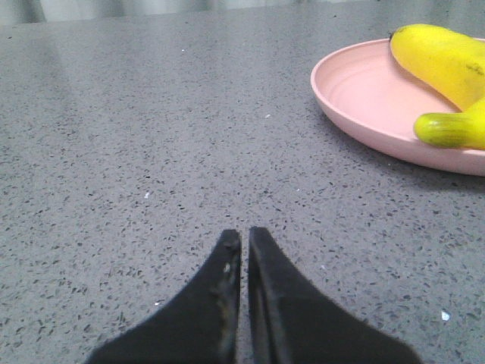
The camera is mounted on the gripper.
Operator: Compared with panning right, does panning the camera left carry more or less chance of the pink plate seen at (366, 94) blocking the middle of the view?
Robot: less
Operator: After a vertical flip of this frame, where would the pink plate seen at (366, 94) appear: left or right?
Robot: right
